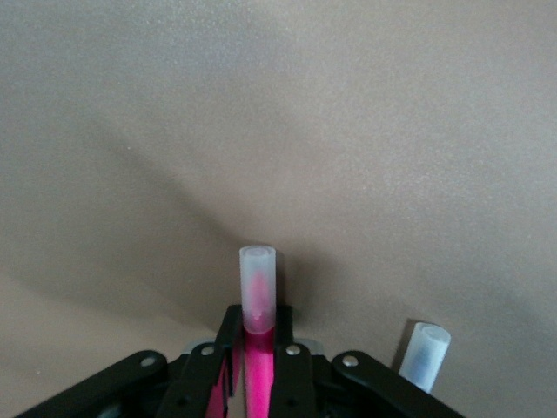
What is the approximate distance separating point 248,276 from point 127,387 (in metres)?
0.056

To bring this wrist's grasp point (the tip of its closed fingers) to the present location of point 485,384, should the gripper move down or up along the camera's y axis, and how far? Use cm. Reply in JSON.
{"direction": "down", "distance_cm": 1.9}

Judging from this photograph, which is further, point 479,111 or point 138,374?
point 479,111

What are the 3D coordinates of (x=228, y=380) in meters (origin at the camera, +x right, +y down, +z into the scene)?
(-0.020, 0.063, 0.126)

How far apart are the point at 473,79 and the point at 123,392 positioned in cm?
15.8

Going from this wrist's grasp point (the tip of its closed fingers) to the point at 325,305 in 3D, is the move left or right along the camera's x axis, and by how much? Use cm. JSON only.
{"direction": "right", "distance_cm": 3.0}

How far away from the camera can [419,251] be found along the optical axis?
14.3cm

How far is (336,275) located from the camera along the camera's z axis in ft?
0.487

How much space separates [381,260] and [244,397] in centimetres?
9.9

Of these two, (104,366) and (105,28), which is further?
(104,366)

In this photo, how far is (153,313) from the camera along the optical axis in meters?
0.159

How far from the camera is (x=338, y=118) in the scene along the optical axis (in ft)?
0.431

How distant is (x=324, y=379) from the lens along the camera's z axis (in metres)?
0.110

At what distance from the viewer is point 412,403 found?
90mm

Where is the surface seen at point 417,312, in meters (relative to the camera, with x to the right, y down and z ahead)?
(0.061, 0.045, 0.151)

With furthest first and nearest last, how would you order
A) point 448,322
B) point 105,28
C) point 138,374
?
point 448,322 > point 105,28 > point 138,374

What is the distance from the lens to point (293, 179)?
0.138m

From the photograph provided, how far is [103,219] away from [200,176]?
49mm

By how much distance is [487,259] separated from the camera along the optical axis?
0.142 meters

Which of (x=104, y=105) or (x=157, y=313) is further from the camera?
(x=157, y=313)

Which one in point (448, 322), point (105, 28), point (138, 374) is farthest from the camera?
point (448, 322)

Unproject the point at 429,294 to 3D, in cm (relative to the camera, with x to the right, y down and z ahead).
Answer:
(6.6, 3.6, 14.8)

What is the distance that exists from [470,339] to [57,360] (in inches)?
7.91

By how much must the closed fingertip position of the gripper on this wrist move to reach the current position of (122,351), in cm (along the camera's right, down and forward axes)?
(-6.8, 0.6, 0.1)

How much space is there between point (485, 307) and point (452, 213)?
0.047m

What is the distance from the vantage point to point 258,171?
0.454 ft

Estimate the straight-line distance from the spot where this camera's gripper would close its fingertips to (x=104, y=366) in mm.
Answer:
80
